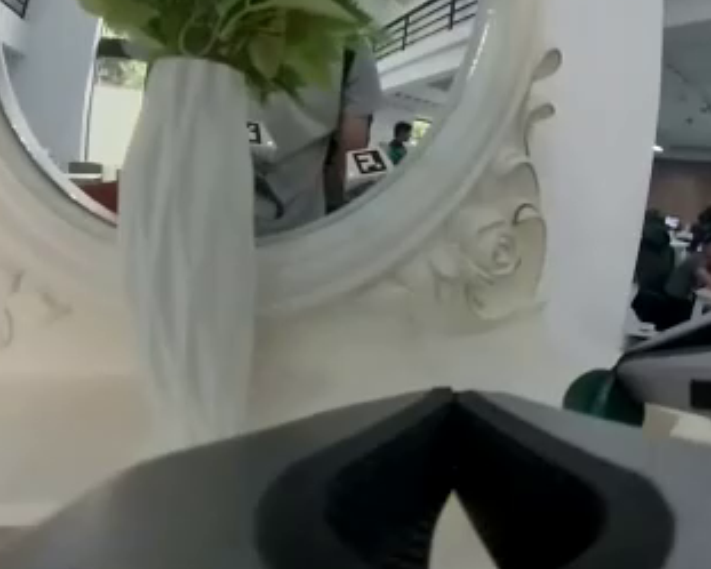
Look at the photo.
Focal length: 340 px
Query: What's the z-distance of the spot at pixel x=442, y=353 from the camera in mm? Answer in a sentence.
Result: I'd estimate 337 mm.
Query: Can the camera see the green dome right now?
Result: yep
